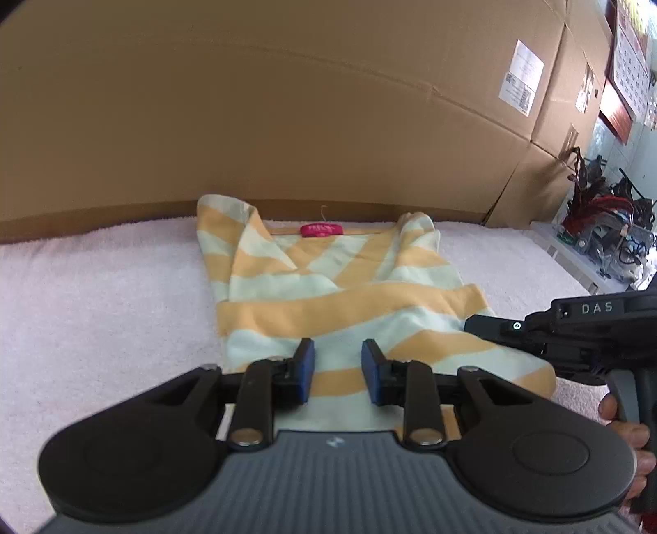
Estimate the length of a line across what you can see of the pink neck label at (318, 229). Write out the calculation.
Actual size ≈ 4.0 cm
Edges: (299, 231), (342, 228)
Size in pixels = √((342 − 299)² + (231 − 228)²) = 43 px
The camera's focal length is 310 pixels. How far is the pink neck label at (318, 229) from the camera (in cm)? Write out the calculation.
Depth = focal length × actual size / size in pixels = 310 × 4.0 / 43 = 28.8 cm
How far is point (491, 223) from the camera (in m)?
0.451
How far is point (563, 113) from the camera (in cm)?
34.7
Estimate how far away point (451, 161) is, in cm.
32.4
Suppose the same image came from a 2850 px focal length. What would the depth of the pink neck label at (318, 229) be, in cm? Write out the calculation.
Depth = focal length × actual size / size in pixels = 2850 × 4.0 / 43 = 265.1 cm
